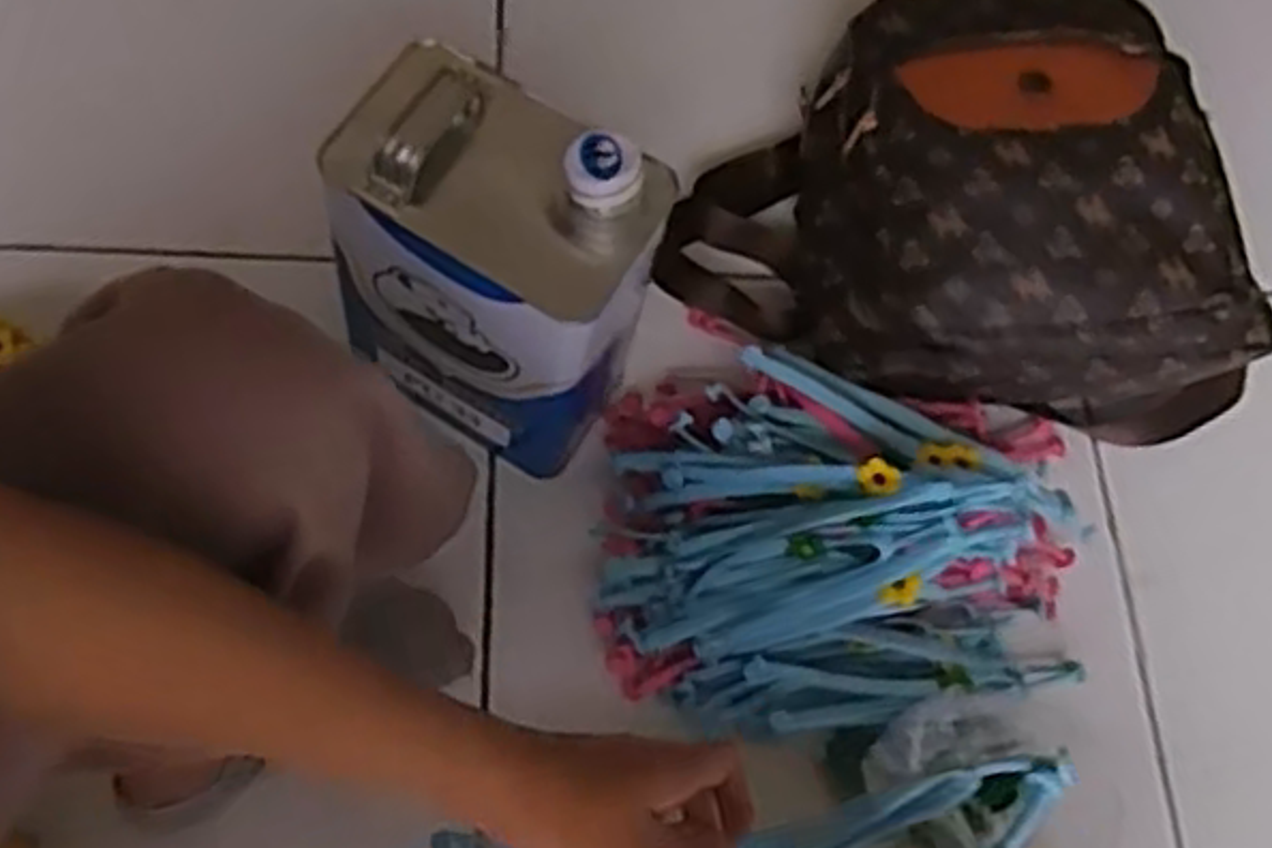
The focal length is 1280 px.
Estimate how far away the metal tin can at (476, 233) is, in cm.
75.6
